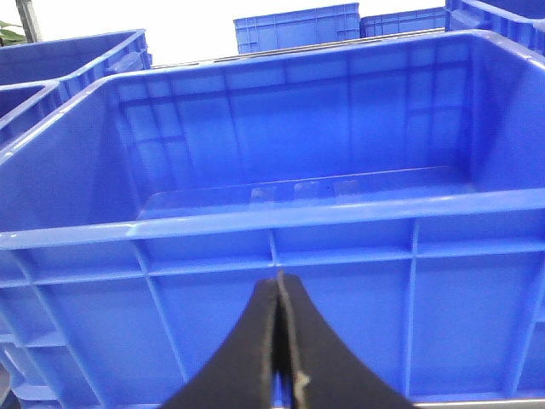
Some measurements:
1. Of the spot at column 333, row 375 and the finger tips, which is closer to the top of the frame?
the finger tips
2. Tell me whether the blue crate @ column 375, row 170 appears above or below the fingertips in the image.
above
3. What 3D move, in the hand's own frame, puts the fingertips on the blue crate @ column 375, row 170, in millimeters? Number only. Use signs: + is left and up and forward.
(-129, -81, 392)
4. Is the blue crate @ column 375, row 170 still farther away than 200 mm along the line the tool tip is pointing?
yes
